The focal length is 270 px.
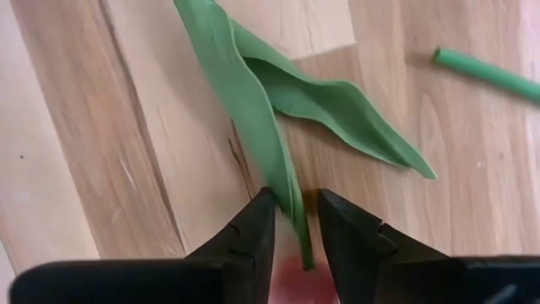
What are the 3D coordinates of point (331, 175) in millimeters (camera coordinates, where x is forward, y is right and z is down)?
(90, 18, 8)

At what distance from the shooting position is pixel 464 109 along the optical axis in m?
0.081

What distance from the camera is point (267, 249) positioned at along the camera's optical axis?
7.8 centimetres

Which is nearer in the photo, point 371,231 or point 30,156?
point 371,231

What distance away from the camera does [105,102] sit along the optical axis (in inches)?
3.49

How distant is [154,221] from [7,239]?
62 millimetres

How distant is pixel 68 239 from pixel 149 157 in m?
0.049

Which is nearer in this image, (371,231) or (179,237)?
(371,231)

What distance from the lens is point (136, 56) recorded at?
0.278 feet

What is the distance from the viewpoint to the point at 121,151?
92 millimetres

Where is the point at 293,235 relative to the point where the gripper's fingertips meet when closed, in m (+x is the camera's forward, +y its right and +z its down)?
(-0.011, -0.004, 0.011)

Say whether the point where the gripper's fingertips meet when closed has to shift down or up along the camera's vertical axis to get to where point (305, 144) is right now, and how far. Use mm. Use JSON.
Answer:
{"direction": "up", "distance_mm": 21}

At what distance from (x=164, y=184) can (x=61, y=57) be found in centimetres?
5.2

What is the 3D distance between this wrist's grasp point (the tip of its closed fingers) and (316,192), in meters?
0.018

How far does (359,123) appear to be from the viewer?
8.4cm

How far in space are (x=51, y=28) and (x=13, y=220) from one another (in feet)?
0.241

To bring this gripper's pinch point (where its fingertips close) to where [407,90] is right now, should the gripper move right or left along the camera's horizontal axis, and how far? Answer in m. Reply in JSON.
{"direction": "right", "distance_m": 0.029}

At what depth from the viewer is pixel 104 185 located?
3.78 inches

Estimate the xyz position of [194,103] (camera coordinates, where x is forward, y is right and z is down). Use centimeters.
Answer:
(8.8, -2.6, -1.6)

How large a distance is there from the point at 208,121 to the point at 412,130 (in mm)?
64

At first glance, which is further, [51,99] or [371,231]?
[51,99]

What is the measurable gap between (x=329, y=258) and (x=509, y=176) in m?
0.063

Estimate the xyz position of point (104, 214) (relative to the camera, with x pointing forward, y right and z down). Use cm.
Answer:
(9.9, -6.3, 2.3)

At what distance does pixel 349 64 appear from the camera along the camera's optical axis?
8.1 centimetres

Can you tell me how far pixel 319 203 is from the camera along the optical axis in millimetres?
95
